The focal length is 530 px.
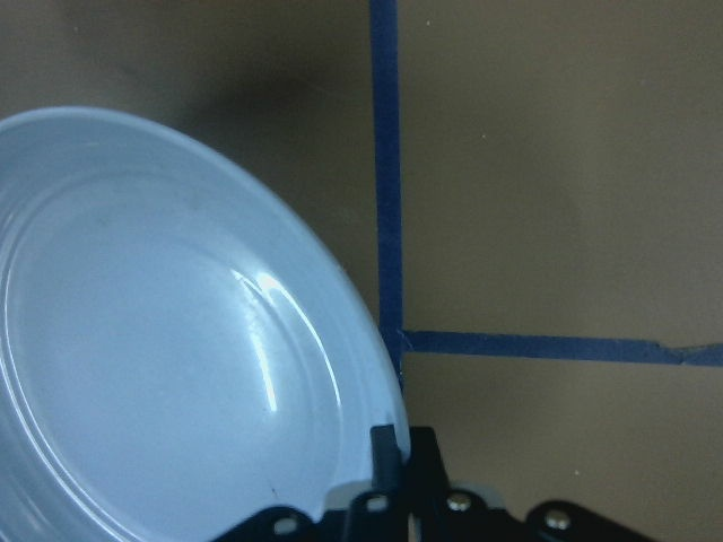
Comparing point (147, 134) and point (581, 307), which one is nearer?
point (147, 134)

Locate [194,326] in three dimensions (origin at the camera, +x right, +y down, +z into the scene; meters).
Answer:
(-0.060, 0.020, 0.186)

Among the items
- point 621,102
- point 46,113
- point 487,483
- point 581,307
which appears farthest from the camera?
point 487,483

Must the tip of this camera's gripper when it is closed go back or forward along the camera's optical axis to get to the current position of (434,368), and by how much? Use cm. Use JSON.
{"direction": "forward", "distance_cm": 6.2}

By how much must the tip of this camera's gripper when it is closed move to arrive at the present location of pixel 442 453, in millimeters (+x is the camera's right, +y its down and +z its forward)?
(23, 23, 72)

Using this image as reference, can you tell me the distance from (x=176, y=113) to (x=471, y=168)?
0.404 feet

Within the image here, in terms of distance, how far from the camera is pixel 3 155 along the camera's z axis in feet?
0.53

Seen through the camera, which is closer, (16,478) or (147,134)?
(147,134)

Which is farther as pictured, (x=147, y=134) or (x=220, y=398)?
(x=220, y=398)

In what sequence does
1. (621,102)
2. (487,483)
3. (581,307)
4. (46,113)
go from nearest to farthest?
(46,113) → (621,102) → (581,307) → (487,483)

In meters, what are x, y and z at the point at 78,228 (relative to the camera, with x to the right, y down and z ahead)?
(-0.099, -0.015, 0.183)

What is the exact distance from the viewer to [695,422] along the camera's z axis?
0.688ft

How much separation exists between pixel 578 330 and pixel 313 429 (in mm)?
111

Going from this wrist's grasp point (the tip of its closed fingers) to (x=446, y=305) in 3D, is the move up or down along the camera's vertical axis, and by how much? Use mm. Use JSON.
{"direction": "up", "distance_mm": 44}

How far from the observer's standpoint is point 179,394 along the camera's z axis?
7.59 inches

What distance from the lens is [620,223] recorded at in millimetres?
196

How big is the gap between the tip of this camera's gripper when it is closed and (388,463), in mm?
28

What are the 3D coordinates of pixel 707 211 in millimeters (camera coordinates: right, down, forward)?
(125, -22, 190)

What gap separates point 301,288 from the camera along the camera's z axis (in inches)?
6.80

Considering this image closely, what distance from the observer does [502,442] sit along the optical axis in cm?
22.5

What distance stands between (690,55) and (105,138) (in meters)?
0.20

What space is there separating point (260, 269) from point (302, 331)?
0.03 m

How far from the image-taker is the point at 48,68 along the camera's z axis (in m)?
0.23

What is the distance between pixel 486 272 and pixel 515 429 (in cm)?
7.0

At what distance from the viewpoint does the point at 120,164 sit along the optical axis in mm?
170

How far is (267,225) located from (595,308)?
0.13 metres

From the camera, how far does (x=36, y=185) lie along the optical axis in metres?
0.18
